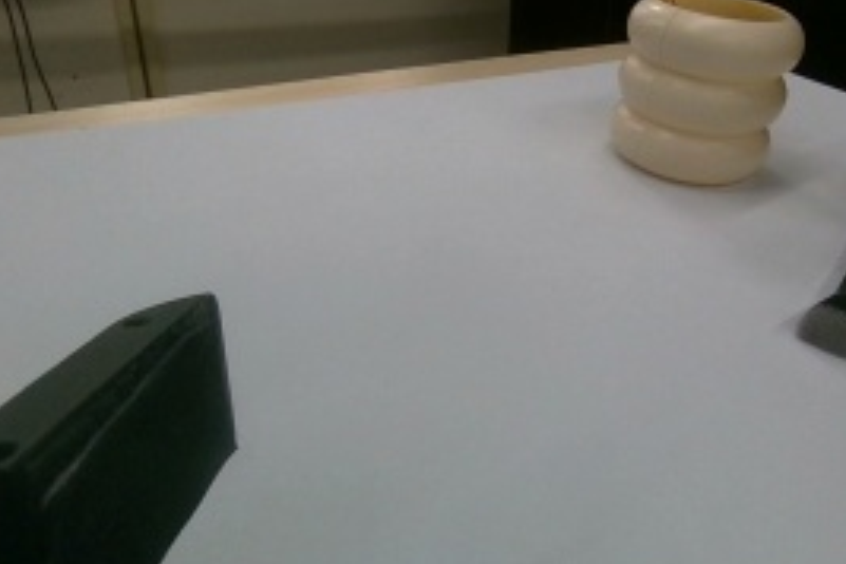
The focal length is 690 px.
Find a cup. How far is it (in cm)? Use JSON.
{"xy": [717, 42], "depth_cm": 37.2}
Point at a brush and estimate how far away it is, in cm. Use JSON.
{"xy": [831, 324], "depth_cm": 28.9}
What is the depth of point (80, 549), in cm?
6.0
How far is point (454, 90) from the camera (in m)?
0.527
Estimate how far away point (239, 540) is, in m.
0.192
